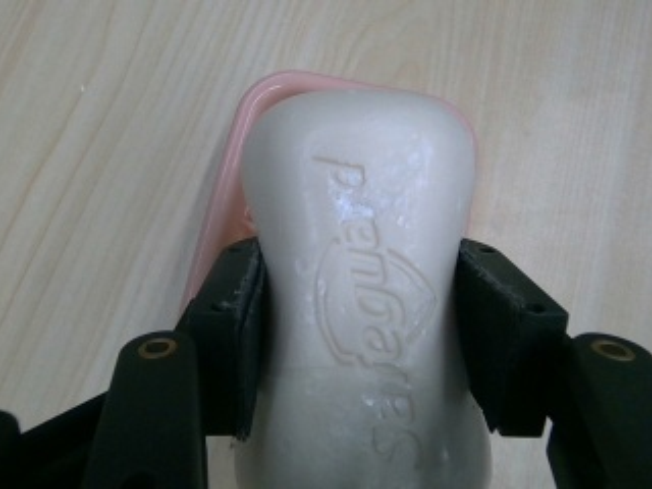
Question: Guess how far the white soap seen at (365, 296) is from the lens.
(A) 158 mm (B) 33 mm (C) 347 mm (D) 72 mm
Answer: D

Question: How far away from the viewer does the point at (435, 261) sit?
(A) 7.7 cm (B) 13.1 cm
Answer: A

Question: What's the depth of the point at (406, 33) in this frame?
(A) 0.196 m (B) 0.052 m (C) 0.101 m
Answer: A

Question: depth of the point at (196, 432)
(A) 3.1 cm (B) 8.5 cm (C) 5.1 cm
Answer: C

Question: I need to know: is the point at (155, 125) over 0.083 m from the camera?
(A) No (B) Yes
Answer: B

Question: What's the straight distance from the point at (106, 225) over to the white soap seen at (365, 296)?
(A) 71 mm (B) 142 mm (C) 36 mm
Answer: B

